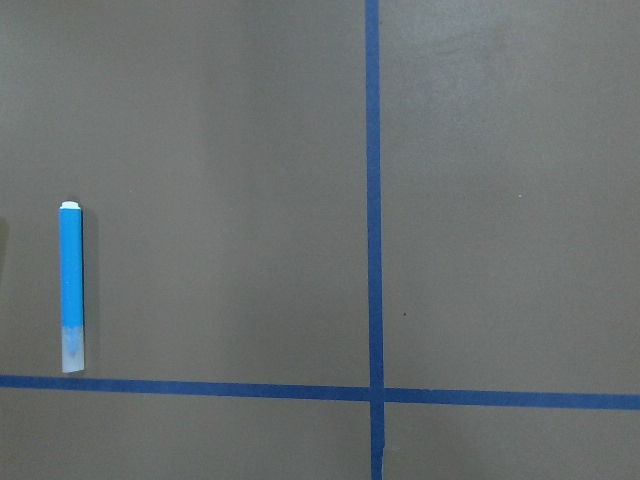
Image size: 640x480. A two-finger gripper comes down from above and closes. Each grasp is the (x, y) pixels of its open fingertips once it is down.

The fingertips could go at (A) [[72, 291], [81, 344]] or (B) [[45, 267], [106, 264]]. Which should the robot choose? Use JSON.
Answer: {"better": "B", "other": "too_narrow"}

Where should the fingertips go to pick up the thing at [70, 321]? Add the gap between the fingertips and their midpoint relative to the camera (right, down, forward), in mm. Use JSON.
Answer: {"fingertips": [[56, 286], [95, 286]], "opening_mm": 35, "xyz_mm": [-197, 39, 371]}

